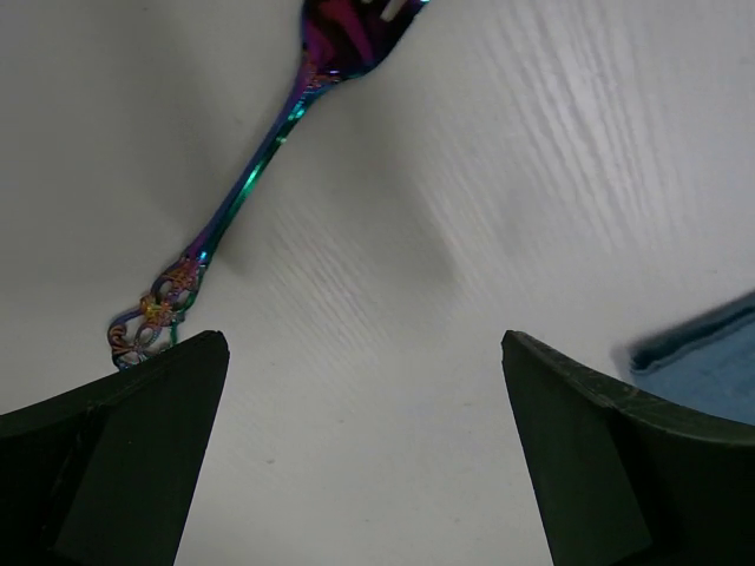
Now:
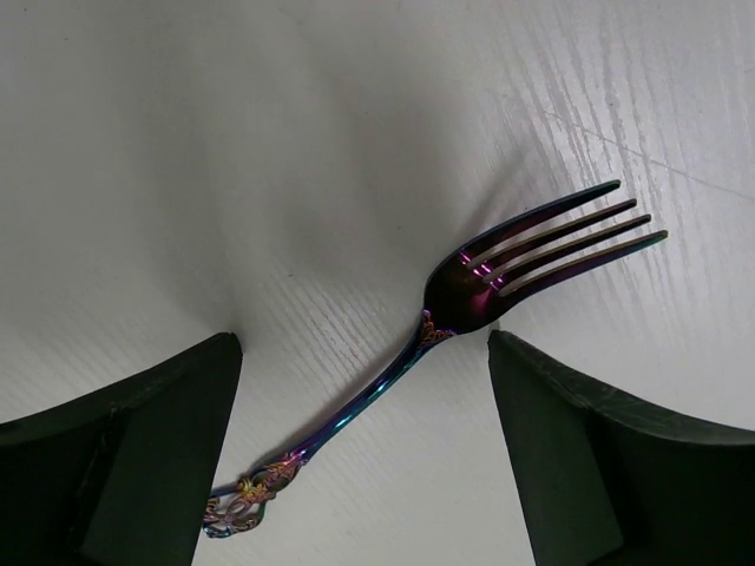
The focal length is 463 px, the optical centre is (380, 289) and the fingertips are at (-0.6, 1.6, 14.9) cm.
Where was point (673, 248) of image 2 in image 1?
out of view
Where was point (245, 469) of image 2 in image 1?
[147, 288]
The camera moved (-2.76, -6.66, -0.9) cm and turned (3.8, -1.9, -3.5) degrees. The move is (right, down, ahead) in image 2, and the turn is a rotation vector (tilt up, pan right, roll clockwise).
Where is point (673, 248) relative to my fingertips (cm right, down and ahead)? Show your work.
In image 1: out of view, so can't triangulate
Depth by eye ≈ 13.4 cm
Right of the camera = (x - centre x) · depth / focal length = (673 - 380) · 13.4 / 463 = 8.5 cm
Down from the camera = (y - centre y) · depth / focal length = (248 - 289) · 13.4 / 463 = -1.2 cm
From the fingertips = (right, down, depth) - fingertips = (8.5, -1.2, 13.4) - (-0.6, 1.6, 14.9) = (9.1, -2.8, -1.5) cm
Between the fingers? no
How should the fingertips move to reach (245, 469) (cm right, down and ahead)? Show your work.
In image 1: (147, 288)
Lens distortion: small
Corrected for the turn = (147, 288) rotated by (-3.8, 1.9, 3.5) degrees = (165, 305)
Disparity in y = 305 - 469 = -164 px
Pixels from centre = 305 - 289 = 16 px
Depth = (focal length · move down - pixels from centre · move ahead) / disparity = (463 · (-6.66) - 16 · (-0.9)) / (-164) = (-3083.58 - (-14.4)) / (-164) = -3069.18 / (-164) = 18.7 cm
Right of the camera = (x - centre x) · depth / focal length = (245 - 380) · 18.7 / 463 = -5.5 cm
Down from the camera = (y - centre y) · depth / focal length = (469 - 289) · 18.7 / 463 = 7.3 cm
From the fingertips = (right, down, depth) - fingertips = (-5.5, 7.3, 18.7) - (-0.6, 1.6, 14.9) = (-4.9, 5.7, 3.8) cm
Between the fingers? no
